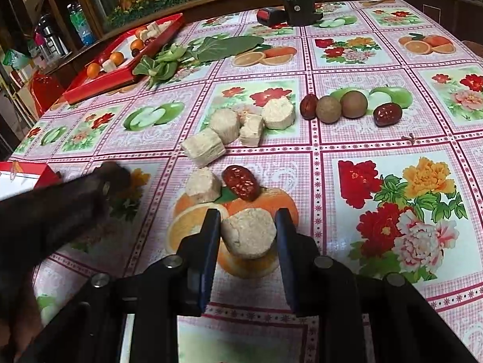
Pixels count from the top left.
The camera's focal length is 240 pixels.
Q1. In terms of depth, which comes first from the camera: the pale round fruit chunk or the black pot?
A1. pale round fruit chunk

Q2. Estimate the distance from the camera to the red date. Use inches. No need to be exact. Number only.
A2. 6

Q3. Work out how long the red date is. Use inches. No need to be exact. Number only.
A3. 1

